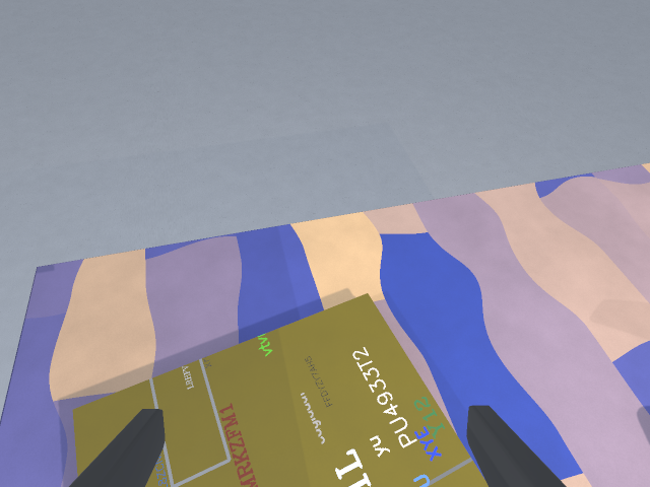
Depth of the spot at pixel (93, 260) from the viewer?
30.5 centimetres
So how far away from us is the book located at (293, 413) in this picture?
22.9 centimetres
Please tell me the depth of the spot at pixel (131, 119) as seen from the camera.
176.4 centimetres
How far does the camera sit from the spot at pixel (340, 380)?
24.2 centimetres
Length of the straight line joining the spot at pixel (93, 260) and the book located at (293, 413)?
19.1 centimetres
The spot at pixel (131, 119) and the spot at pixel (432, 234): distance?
178.5 centimetres
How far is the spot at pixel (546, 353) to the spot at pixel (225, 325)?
21.2 centimetres
